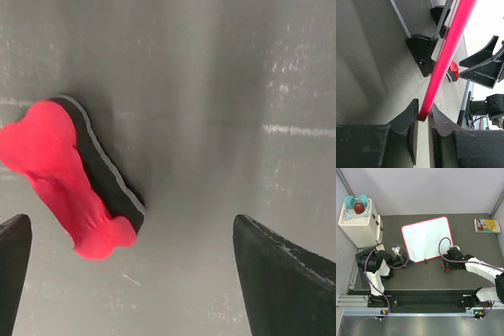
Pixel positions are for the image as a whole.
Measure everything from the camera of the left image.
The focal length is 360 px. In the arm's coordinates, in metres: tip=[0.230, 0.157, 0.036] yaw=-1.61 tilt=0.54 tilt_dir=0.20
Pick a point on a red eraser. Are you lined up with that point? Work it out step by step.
Red eraser: pixel (63, 175)
Where the gripper would land: (136, 212)
Gap right in the image ≈ -0.030 m
Gap up in the image ≈ 0.017 m
Image right, in the arm's axes = (cos(yaw), sin(yaw)) = (cos(-1.61), sin(-1.61)) = (-0.039, -0.999)
Image up, in the arm's axes = (-sin(yaw), cos(yaw)) = (0.999, -0.039)
Move = gap right × image right + gap up × image up = -0.030 × (-0.039, -0.999) + 0.017 × (0.999, -0.039) = (0.018, 0.029) m
New position = tip + move = (0.230, 0.157) + (0.018, 0.029) = (0.248, 0.186) m
Distance to move = √(0.018² + 0.029²) = 0.034 m
Lined up (within 0.02 m)? 0.034 ≥ 0.02, so no
